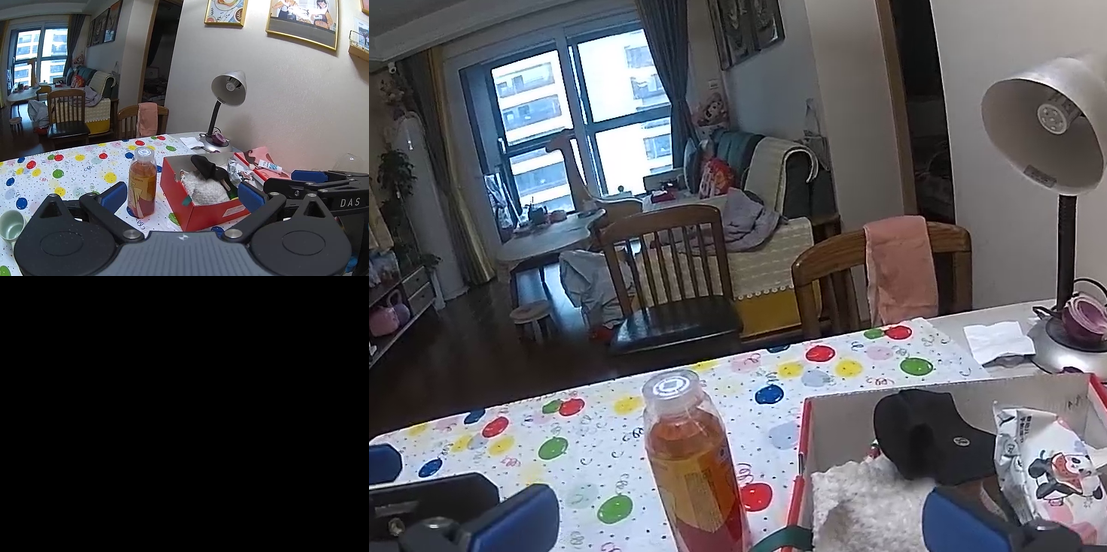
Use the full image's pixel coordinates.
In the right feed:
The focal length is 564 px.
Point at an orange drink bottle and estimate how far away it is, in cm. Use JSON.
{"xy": [697, 479], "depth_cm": 42.6}
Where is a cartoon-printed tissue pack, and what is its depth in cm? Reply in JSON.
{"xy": [1057, 473], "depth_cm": 34.0}
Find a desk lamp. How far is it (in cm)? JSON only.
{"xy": [1065, 187], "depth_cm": 50.0}
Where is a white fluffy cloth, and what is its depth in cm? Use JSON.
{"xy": [861, 510], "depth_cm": 39.2}
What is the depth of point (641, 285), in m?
2.15
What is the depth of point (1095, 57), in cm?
45.2
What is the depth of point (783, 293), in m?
2.23
